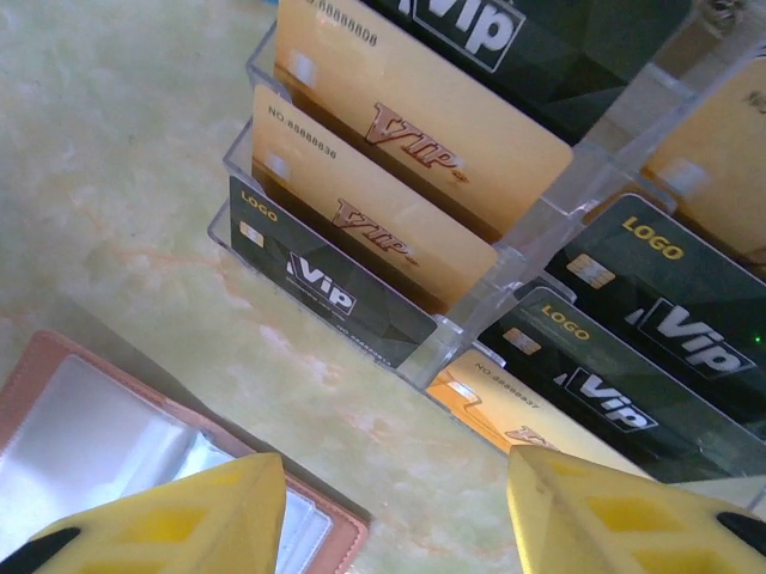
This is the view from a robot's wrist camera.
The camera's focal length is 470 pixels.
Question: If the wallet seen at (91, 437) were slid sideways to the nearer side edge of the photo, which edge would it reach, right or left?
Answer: left

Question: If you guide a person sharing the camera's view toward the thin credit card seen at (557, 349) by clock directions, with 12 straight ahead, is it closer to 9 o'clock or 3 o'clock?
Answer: 3 o'clock

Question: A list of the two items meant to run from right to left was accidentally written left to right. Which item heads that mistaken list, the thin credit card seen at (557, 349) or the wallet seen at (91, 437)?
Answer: the wallet

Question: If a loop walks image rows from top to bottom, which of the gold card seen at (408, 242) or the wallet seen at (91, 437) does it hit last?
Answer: the wallet

